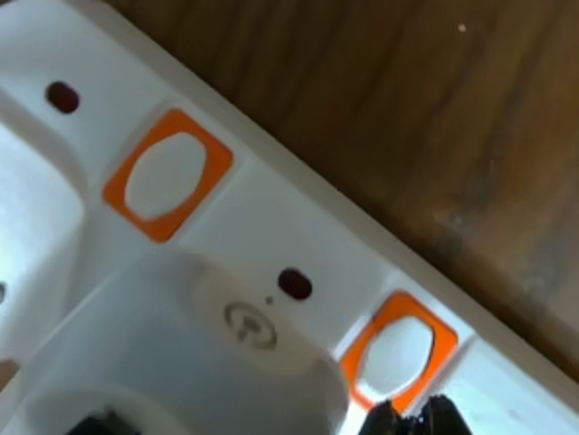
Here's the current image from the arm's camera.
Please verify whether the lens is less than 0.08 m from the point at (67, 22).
No.
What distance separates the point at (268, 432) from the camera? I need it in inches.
4
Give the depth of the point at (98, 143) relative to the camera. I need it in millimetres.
124
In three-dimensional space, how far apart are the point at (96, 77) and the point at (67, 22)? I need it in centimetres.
1
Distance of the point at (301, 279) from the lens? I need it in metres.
0.12
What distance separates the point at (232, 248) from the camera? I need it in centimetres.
12
